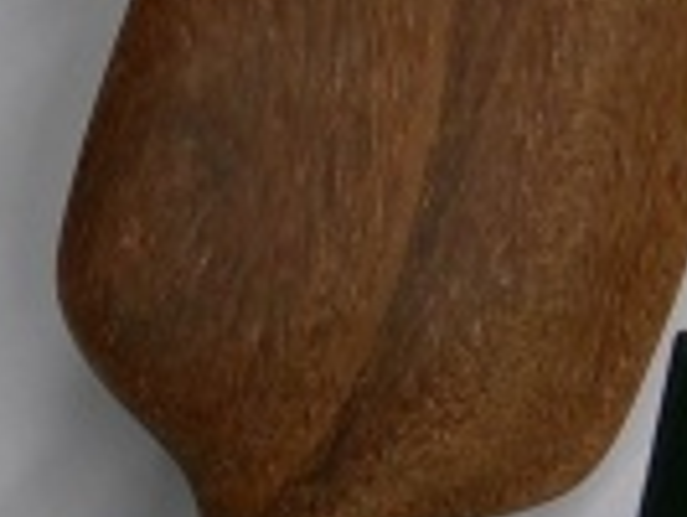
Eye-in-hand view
Which is closest to the camera between the point at column 668, row 509 and the point at column 224, row 436?
the point at column 668, row 509
So how far away from us is the point at column 591, row 100 in this picture? In metres, please. Roughly is fine.
0.16 m
What depth would a depth sensor at the camera report for the point at column 302, row 292? In metres, please. Roughly is fine.
0.15 m
what depth is the point at column 353, row 333 at
In metres, please. Roughly is fine.
0.15 m
Tell me how far into the scene the point at column 420, row 204 sits, measured from the camera. In metres, please. Roughly is fine.
0.15 m
